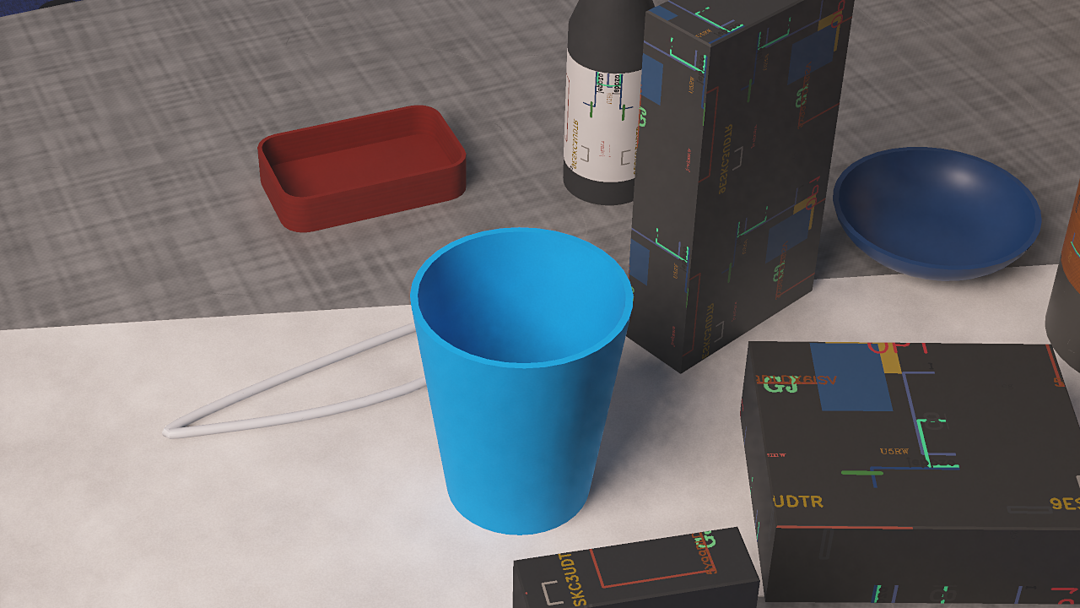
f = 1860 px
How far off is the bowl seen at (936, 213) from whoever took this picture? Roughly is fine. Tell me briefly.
The camera is 959 millimetres from the bowl seen at (936, 213).

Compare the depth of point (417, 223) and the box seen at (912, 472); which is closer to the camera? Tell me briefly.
The box seen at (912, 472) is nearer the lens.

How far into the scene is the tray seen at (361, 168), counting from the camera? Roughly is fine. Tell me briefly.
Somewhere near 983 millimetres.

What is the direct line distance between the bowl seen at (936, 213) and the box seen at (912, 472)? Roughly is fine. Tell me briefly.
Approximately 242 millimetres.

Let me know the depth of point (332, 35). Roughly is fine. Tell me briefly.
Around 1092 millimetres.

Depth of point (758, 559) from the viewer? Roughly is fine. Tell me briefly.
I'd estimate 775 millimetres.

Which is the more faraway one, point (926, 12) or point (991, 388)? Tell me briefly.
Point (926, 12) is the farther one.

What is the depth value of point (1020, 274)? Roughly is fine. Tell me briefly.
928 millimetres from the camera.

